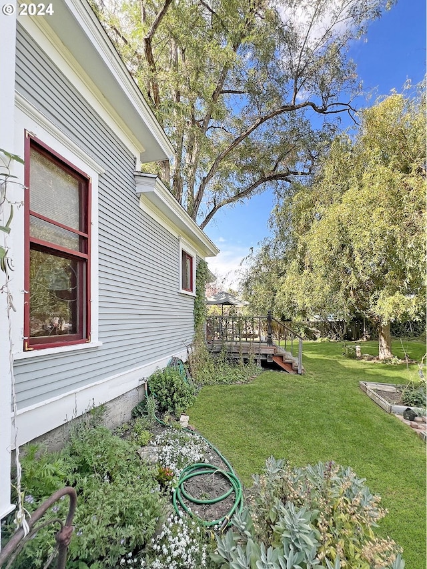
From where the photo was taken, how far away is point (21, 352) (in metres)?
2.07

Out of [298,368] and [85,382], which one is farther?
[298,368]

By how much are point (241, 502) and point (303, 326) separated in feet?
45.4

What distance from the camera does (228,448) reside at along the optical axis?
3600 mm

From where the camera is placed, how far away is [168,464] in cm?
298

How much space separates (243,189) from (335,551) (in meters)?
12.5

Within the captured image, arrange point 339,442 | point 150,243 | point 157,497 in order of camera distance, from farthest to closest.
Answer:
1. point 150,243
2. point 339,442
3. point 157,497

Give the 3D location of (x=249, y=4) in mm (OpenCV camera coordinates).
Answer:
(1121, -8797, 8258)

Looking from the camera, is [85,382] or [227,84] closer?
[85,382]

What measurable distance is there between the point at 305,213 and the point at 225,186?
4022mm

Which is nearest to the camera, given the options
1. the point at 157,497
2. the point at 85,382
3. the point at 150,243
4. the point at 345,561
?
the point at 345,561

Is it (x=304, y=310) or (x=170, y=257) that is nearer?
(x=170, y=257)

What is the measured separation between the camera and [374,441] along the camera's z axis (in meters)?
4.00

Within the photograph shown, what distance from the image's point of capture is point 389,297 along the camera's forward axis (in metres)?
7.08

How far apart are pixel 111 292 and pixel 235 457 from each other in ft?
8.93

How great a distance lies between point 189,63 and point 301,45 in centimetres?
473

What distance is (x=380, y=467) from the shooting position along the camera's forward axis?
11.1ft

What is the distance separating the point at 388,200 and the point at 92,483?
8.20 m

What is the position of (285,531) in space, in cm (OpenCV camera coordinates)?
(41, 139, 148)

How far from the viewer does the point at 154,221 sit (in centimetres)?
524

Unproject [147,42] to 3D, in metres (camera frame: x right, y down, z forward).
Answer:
(-1.84, -6.71, 7.29)

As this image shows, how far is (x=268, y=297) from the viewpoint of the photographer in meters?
12.9

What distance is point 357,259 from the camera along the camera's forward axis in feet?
25.1
